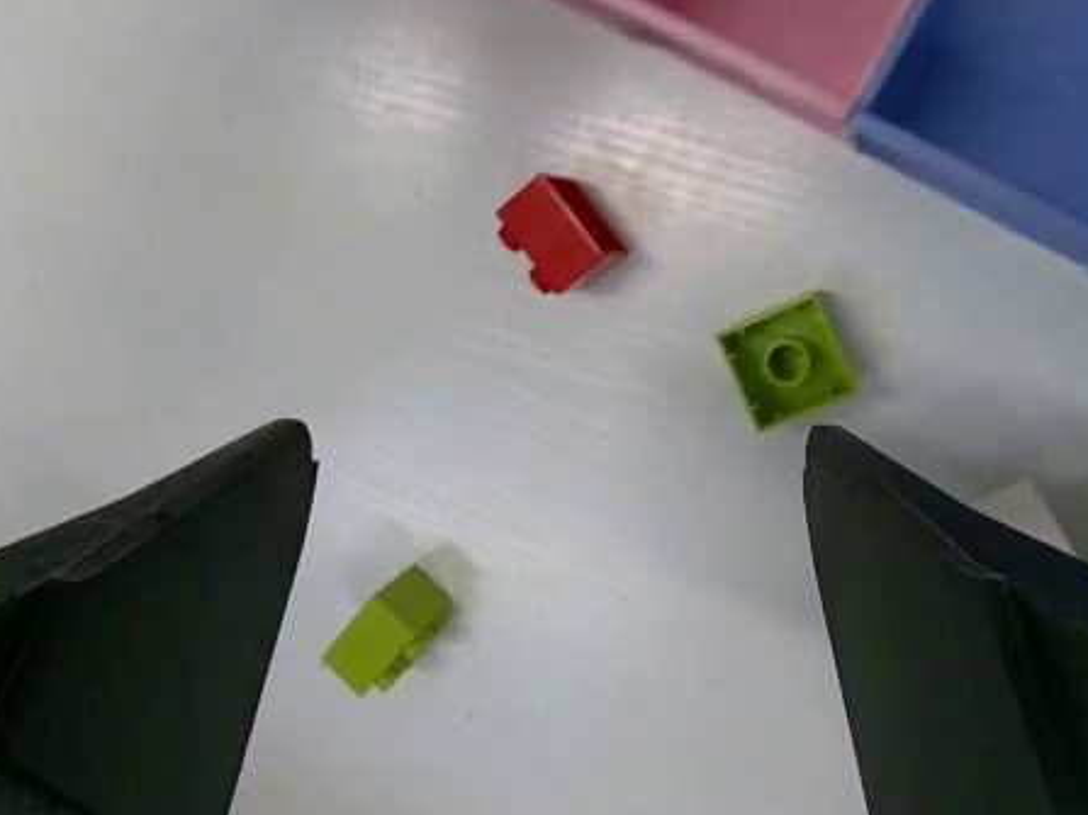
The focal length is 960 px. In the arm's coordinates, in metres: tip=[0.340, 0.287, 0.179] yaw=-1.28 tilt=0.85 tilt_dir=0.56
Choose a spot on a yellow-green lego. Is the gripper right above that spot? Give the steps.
Yellow-green lego: at (405, 614)
Going straight down, the gripper lands at: (721, 352)
Gap right in the image ≈ -0.098 m
Gap up in the image ≈ -0.088 m
Image right, in the arm's axes = (cos(yaw), sin(yaw)) = (cos(-1.28), sin(-1.28)) = (0.287, -0.958)
Image up, in the arm's axes = (-sin(yaw), cos(yaw)) = (0.958, 0.287)
Move = gap right × image right + gap up × image up = -0.098 × (0.287, -0.958) + (-0.088) × (0.958, 0.287) = (-0.112, 0.069) m
Target = tip + move = (0.340, 0.287) + (-0.112, 0.069) = (0.228, 0.356) m
Distance to move = √((-0.112)² + 0.069²) = 0.132 m
Lined up (within 0.02 m)? 0.132 ≥ 0.02, so no
